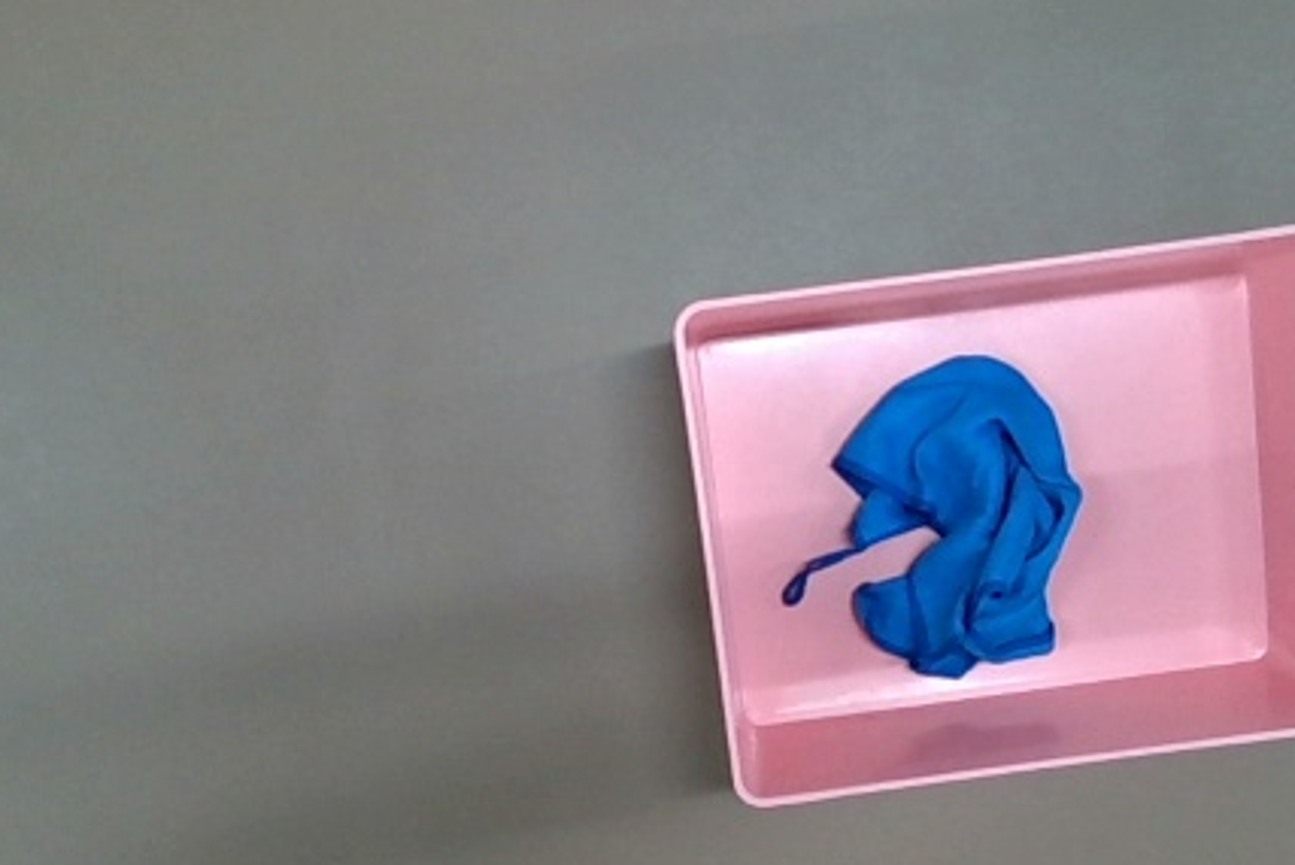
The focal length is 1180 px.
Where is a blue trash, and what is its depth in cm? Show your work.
Position in the image: (956, 508)
Edge pixels: (902, 657), (1015, 372)
Size in the image = √((1015 − 902)² + (657 − 372)²) = 307 px
Real size ≈ 16.5 cm
Distance = focal length × real size ÷ size in the image = 1180 × 16.5 ÷ 307 = 63.4 cm
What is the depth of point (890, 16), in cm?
61.2
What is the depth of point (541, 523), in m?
0.652
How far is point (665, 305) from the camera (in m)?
0.634
